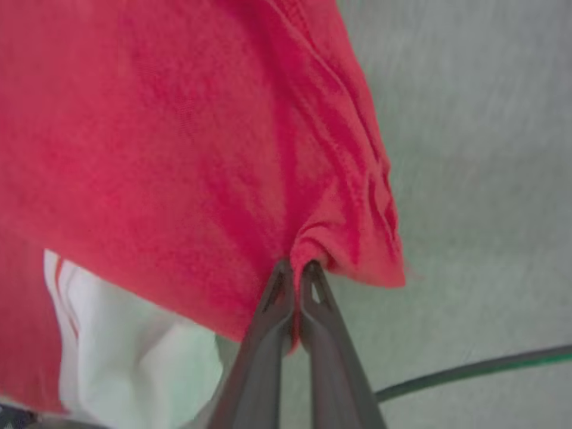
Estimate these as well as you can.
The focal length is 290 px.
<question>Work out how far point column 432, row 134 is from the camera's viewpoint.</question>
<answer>Approx. 120 mm</answer>
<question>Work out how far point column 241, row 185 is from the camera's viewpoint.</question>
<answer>Approx. 116 mm</answer>
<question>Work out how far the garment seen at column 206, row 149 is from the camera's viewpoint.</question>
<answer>Approx. 115 mm</answer>
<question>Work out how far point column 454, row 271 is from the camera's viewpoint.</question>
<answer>Approx. 138 mm</answer>
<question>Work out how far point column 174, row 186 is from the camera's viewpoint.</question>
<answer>Approx. 110 mm</answer>
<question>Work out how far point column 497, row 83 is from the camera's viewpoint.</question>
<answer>Approx. 116 mm</answer>
